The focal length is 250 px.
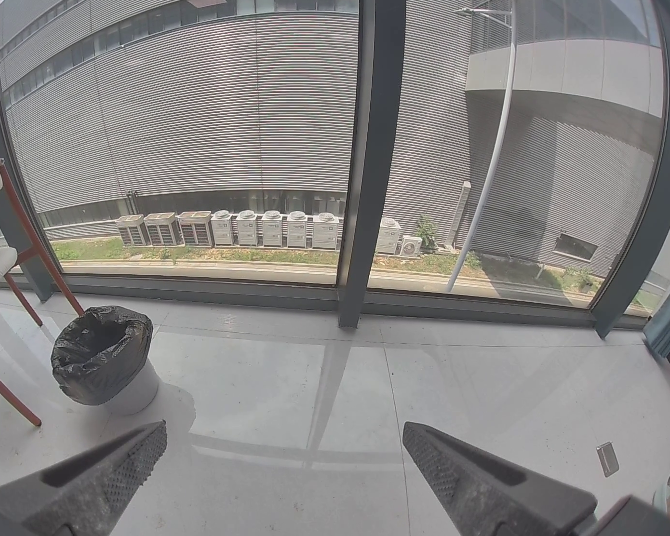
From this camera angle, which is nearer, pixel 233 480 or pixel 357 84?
pixel 233 480

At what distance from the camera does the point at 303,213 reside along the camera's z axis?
813mm

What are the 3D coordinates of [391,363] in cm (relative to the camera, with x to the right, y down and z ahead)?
(18.5, 29.1, 75.5)

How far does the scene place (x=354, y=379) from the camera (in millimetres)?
686

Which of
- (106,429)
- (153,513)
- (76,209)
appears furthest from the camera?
(76,209)

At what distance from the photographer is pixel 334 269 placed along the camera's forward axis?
931mm

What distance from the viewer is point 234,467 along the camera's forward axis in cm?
42.3

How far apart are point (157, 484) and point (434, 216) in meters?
1.100

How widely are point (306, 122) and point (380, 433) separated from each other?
85.5cm

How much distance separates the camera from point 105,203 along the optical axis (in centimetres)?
70.0

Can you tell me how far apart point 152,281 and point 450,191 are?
1166 millimetres

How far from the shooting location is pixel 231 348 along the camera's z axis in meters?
0.713

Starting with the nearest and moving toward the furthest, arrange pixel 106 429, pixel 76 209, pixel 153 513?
1. pixel 153 513
2. pixel 106 429
3. pixel 76 209

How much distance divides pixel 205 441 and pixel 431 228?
3.087 ft

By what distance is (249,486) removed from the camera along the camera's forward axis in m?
0.395

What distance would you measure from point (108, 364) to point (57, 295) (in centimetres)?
98.2

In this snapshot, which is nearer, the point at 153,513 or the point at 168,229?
the point at 153,513

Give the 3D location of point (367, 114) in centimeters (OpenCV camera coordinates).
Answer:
(8.5, -35.3, 54.7)

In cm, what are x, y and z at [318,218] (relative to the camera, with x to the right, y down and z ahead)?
(-5.2, -16.4, 82.4)

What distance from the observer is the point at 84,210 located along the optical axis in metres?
0.693

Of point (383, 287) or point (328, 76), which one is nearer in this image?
point (328, 76)

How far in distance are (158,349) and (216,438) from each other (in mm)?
377

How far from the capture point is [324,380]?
670 millimetres
